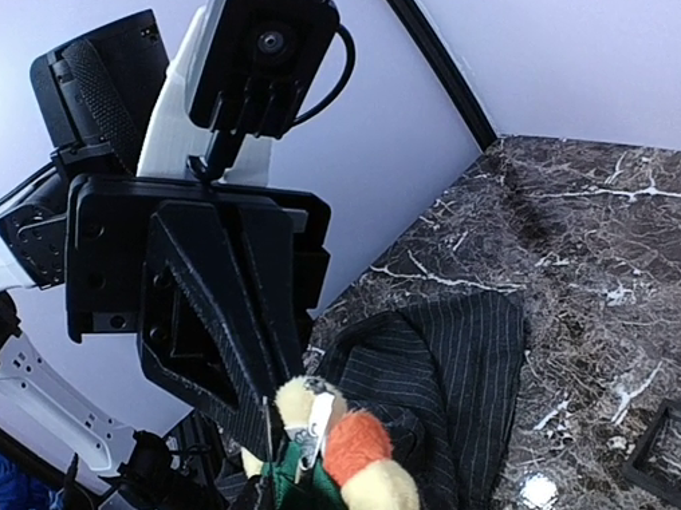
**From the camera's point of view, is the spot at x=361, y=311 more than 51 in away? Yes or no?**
no

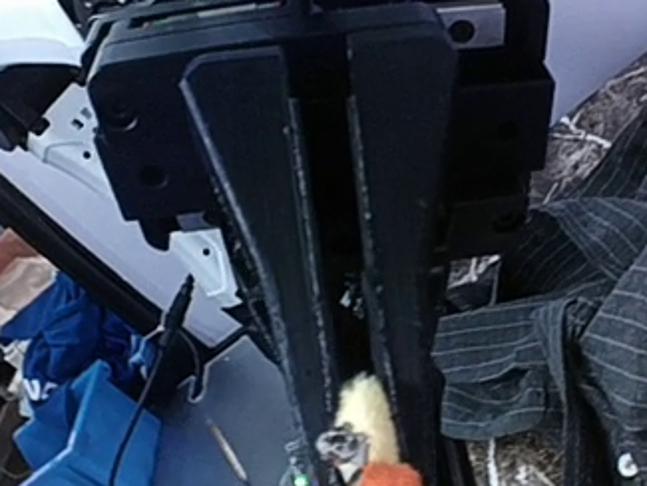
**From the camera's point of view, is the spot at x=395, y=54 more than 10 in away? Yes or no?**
no

